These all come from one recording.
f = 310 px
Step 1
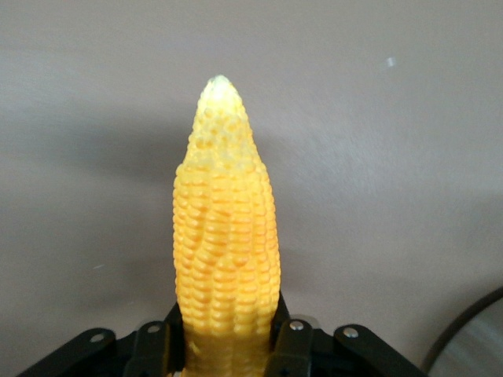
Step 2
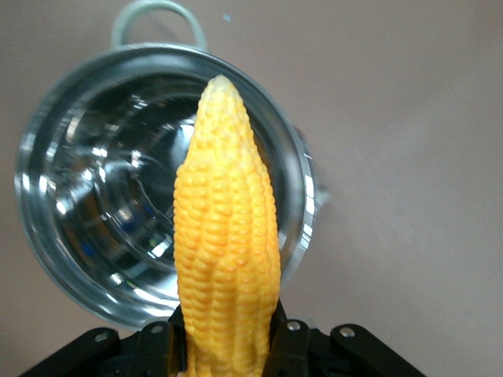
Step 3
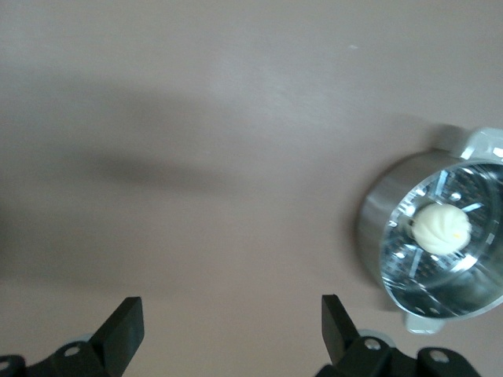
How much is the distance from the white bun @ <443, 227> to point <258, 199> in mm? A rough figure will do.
273

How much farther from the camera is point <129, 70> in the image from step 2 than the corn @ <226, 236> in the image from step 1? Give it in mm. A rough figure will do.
121

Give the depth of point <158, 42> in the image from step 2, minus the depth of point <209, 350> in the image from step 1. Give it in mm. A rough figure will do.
227

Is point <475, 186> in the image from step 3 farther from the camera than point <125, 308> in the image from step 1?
yep

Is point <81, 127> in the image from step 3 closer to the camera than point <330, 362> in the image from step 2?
nope

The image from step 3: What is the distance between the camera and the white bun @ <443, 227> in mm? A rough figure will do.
440

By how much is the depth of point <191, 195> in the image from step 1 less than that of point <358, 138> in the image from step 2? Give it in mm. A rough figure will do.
243

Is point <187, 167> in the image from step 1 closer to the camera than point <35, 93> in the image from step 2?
yep

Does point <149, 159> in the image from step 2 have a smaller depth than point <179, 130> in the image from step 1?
nope

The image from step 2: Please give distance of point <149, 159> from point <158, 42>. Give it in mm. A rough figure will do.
138

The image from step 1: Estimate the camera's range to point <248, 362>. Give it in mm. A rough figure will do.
122

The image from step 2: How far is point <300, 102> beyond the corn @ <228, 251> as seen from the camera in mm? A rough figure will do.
242

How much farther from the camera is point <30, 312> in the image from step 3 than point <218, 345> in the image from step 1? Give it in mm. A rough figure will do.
332

